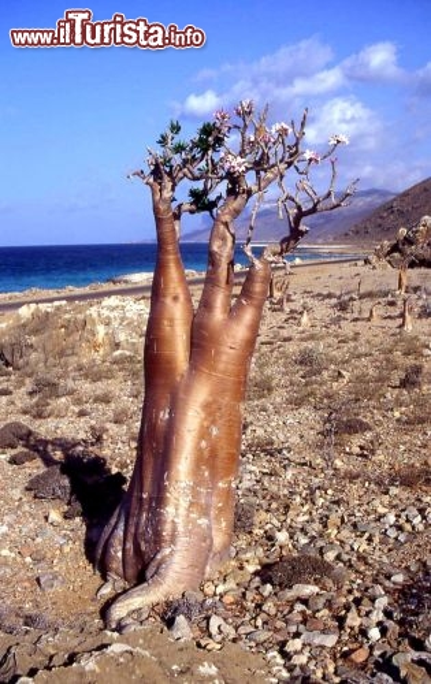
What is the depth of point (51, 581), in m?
6.977
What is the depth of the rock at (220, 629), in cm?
589.5
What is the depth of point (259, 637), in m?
5.789
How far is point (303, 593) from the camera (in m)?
6.453
